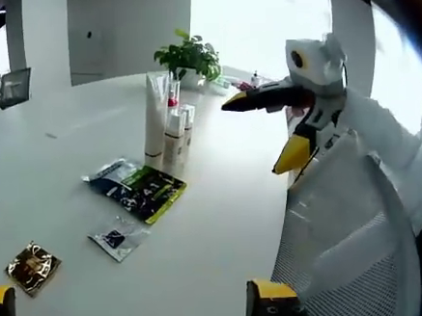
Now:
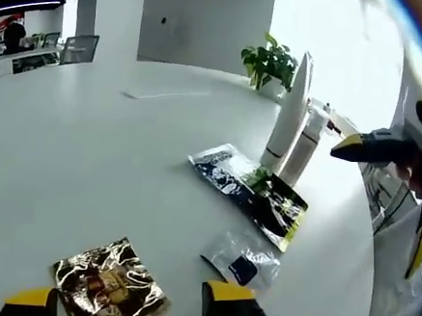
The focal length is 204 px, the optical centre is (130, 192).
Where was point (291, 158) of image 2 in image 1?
[164, 154]
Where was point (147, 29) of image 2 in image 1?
[76, 46]
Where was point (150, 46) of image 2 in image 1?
[82, 62]
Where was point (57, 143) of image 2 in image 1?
[5, 190]
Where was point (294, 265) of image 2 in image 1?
[162, 231]
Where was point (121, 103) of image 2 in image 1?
[45, 145]
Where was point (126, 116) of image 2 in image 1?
[48, 156]
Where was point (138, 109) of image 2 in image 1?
[57, 147]
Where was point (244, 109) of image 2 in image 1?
hidden
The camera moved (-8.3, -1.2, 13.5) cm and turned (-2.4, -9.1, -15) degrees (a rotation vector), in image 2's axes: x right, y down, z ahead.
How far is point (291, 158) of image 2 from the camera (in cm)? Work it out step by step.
Same point in image 1: (164, 154)
Lens distortion: too large to triangulate
Estimated depth ≈ 20.9 cm
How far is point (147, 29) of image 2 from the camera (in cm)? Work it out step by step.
Same point in image 1: (76, 46)
Lens distortion: too large to triangulate
Estimated depth ≈ 268.5 cm
